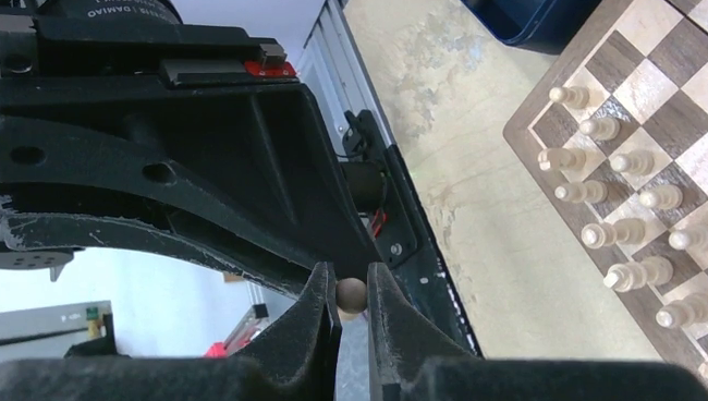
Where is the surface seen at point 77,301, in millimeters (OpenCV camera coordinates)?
(-1287, 470, 2177)

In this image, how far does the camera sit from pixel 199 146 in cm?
15.3

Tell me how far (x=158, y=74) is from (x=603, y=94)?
0.953 feet

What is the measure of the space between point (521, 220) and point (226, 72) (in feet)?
1.063

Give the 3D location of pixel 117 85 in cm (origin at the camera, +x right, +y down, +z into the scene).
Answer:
(-6.8, -3.3, 13.7)

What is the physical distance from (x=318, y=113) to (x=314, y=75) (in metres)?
0.586

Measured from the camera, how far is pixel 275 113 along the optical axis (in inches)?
6.70

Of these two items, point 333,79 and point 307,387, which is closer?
point 307,387

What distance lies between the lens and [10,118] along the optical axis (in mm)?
117

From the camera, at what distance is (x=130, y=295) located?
212.4 centimetres

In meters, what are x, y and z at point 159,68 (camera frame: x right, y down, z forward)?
(-0.063, -0.042, 0.153)

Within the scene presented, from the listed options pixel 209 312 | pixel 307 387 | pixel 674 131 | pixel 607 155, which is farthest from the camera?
pixel 209 312

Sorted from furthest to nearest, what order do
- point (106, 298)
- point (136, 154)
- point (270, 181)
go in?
point (106, 298), point (270, 181), point (136, 154)

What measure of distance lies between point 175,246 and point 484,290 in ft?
1.159

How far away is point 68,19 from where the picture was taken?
0.137 meters

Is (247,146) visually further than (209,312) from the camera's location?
No

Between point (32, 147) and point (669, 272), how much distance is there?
0.326m

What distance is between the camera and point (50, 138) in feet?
0.407

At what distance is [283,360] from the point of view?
7.3 cm

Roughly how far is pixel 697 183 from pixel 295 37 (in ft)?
1.973

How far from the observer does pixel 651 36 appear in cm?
29.5

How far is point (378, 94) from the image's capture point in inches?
23.55

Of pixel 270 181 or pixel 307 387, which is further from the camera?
pixel 270 181
